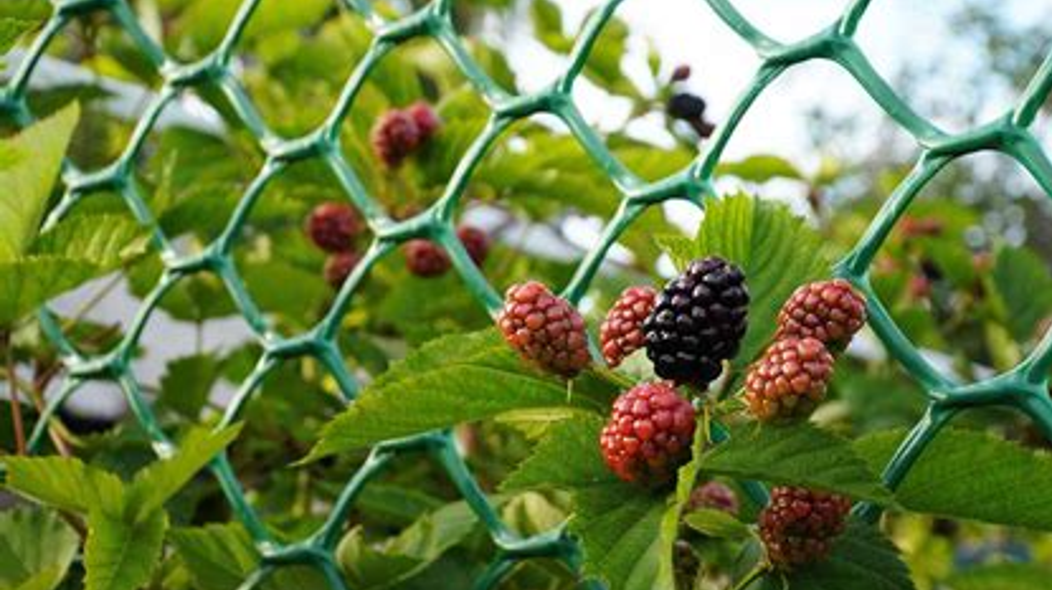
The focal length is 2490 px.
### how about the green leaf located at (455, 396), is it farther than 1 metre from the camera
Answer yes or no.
No.

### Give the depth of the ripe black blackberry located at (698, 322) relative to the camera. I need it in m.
0.459

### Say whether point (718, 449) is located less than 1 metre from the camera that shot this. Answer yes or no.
Yes.

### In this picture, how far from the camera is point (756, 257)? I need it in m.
0.507

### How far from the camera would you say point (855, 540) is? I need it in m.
0.490

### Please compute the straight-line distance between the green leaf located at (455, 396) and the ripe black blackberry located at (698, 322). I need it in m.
0.059

